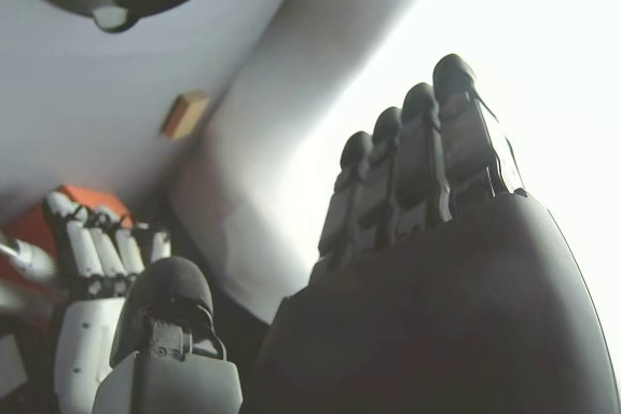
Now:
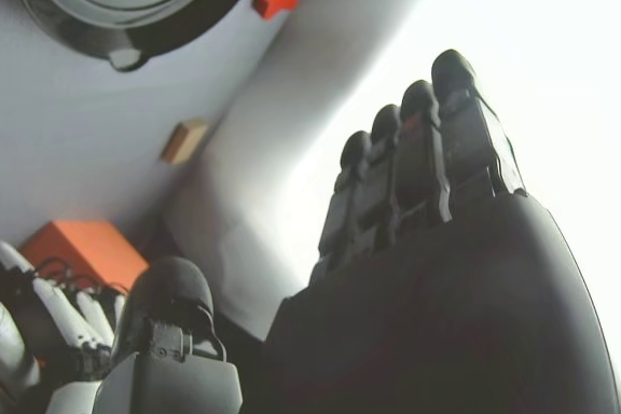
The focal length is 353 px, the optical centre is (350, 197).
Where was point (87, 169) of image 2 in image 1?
[81, 141]
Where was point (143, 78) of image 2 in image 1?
[135, 41]
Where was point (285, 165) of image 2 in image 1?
[290, 143]
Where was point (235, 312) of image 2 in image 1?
[239, 291]
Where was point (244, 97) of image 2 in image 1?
[248, 69]
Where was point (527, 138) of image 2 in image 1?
[551, 121]
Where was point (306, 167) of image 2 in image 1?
[312, 146]
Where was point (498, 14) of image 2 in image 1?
out of view
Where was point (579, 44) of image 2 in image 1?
[616, 17]
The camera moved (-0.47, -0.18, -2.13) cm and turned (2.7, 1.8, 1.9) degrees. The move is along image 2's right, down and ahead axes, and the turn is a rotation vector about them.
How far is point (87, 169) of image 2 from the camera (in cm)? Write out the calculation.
Match in image 1: (81, 141)
Lens distortion: small
With the camera's turn undone = (81, 141) rotated by (-2.7, -1.8, -1.9) degrees = (63, 166)
Disparity in x = 63 - 87 = -24 px
Pixels from centre = 63 - 350 = -287 px
Depth = (focal length * move right - pixels from centre * move ahead) / disparity = (353 * (-0.47) - (-287) * (-2.13)) / (-24) = (-165.91 - 611.31) / (-24) = -777.22 / (-24) = 32.4 cm
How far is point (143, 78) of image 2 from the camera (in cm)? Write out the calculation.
Match in image 1: (135, 41)
Lens distortion: small
With the camera's turn undone = (135, 41) rotated by (-2.7, -1.8, -1.9) degrees = (119, 65)
Disparity in x = 119 - 143 = -24 px
Pixels from centre = 119 - 350 = -231 px
Depth = (focal length * move right - pixels from centre * move ahead) / disparity = (353 * (-0.47) - (-231) * (-2.13)) / (-24) = (-165.91 - 492.03) / (-24) = -657.94 / (-24) = 27.4 cm
